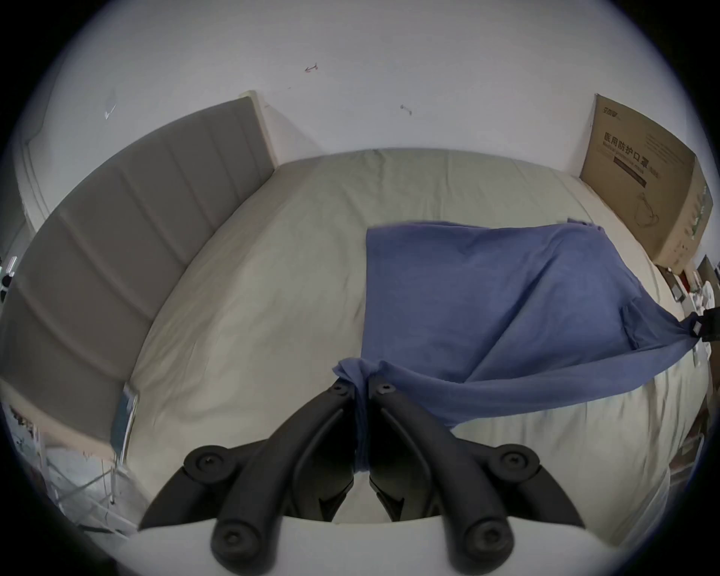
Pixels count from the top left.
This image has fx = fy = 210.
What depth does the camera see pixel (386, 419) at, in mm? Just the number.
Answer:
72
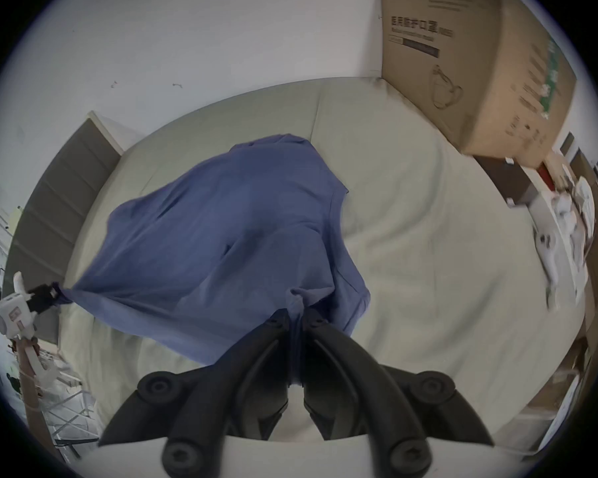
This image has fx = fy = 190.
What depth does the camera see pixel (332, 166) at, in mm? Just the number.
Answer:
331
